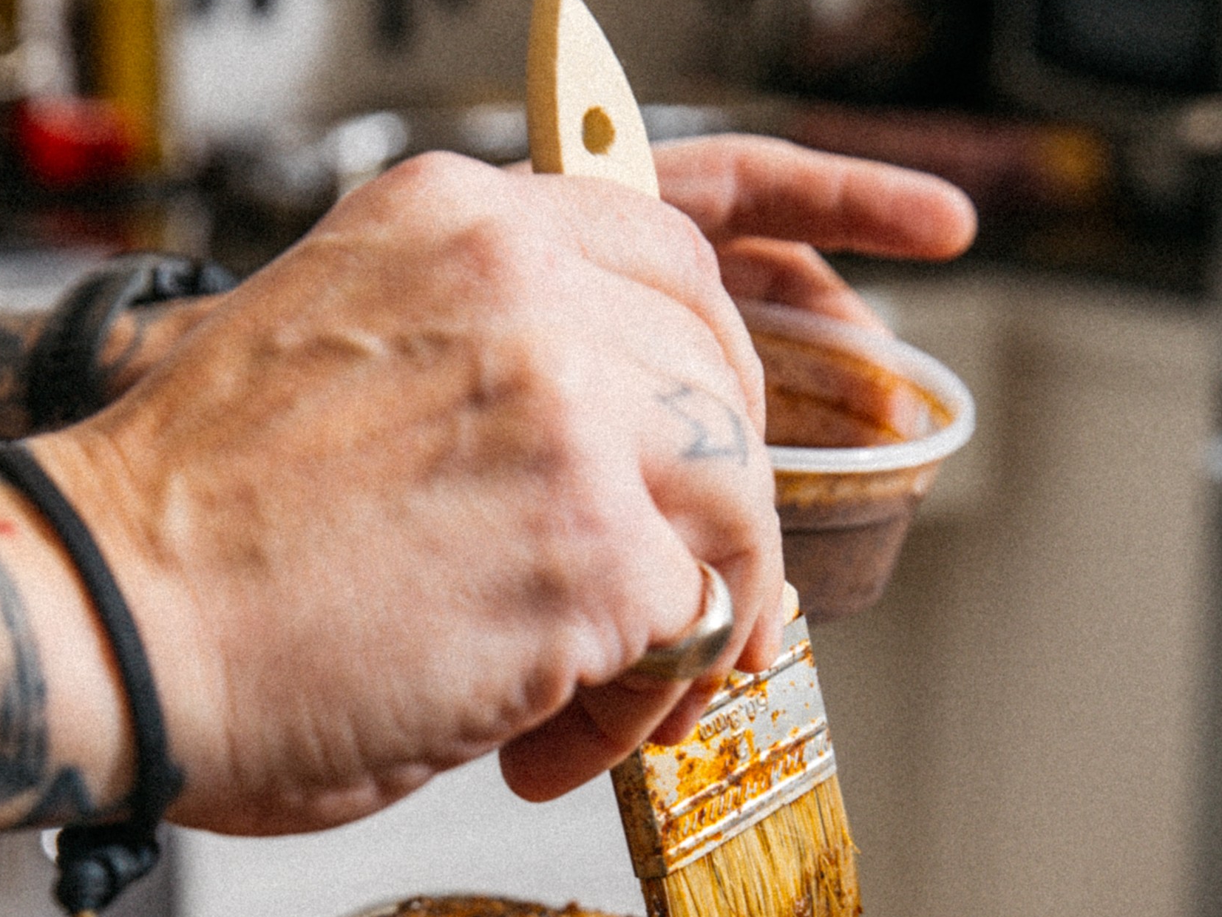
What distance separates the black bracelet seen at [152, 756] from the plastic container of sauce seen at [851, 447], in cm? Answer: 23.9 cm.
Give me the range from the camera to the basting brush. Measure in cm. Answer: 83.7 cm.
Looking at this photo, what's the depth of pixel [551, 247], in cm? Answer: 75.3 cm.
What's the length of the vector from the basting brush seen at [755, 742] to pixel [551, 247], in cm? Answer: 12.9 cm.
